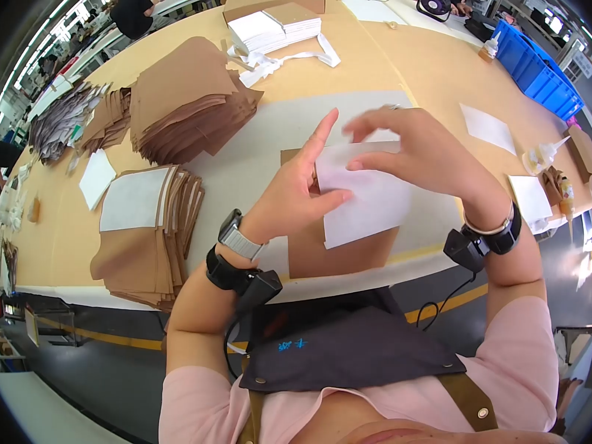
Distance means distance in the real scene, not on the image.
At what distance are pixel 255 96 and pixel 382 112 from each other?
34.8 cm

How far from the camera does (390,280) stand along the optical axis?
33.6 centimetres

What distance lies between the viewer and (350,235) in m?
0.297

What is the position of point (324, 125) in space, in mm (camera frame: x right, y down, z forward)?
(29, -103, 225)

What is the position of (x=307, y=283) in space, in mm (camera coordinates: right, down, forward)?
(16, 92, 329)

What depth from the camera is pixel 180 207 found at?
0.343 meters

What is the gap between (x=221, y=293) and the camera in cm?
26.1

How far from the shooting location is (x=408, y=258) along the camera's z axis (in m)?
0.324

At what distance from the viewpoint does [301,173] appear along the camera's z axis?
0.230 metres

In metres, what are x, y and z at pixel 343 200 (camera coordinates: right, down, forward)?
(0.054, -0.024, 0.254)

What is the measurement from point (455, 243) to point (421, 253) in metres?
0.133

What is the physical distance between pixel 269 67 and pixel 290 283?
0.497 m

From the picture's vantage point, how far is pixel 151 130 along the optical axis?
30.1 cm

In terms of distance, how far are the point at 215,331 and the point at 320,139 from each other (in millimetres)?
271

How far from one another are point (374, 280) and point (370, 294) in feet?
0.483

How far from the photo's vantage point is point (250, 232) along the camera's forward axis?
0.249 m

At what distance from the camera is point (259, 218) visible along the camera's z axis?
0.240 m
